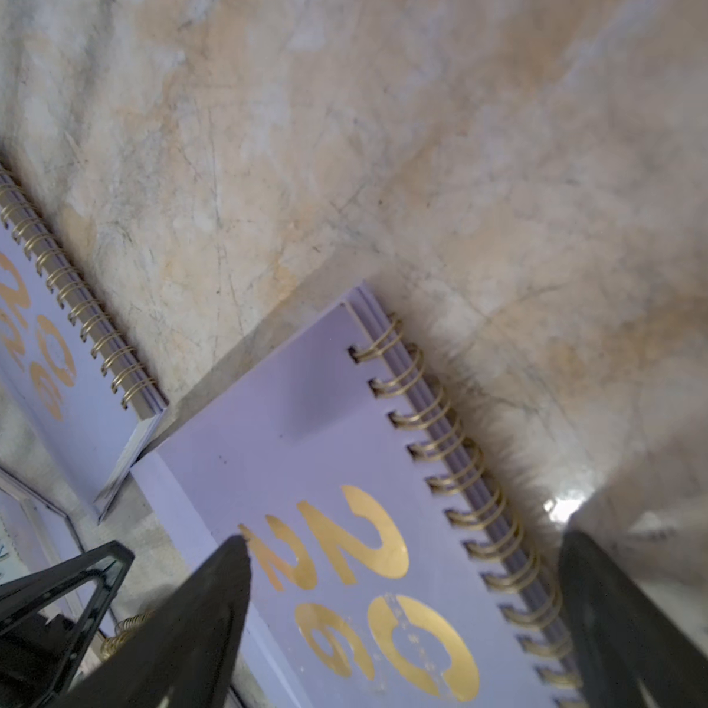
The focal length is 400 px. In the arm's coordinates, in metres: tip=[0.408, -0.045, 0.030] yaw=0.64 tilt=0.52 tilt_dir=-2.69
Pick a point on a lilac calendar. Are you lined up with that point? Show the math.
Lilac calendar: at (343, 478)
Where the gripper would land: (422, 542)
Offset right in the picture ≈ -0.025 m
Offset up in the picture ≈ 0.009 m
Picture right, in the arm's axes = (cos(yaw), sin(yaw)) = (cos(0.64), sin(0.64)) = (0.802, 0.597)
Picture up, in the arm's axes = (-sin(yaw), cos(yaw)) = (-0.597, 0.802)
Move = offset right × picture right + offset up × picture up = -0.025 × (0.802, 0.597) + 0.009 × (-0.597, 0.802) = (-0.025, -0.008) m
Goal = tip + move = (0.408, -0.045) + (-0.025, -0.008) = (0.383, -0.053) m
Length of the move = √((-0.025)² + (-0.008)²) = 0.026 m
Lined up (within 0.02 m)? 0.026 ≥ 0.02, so no
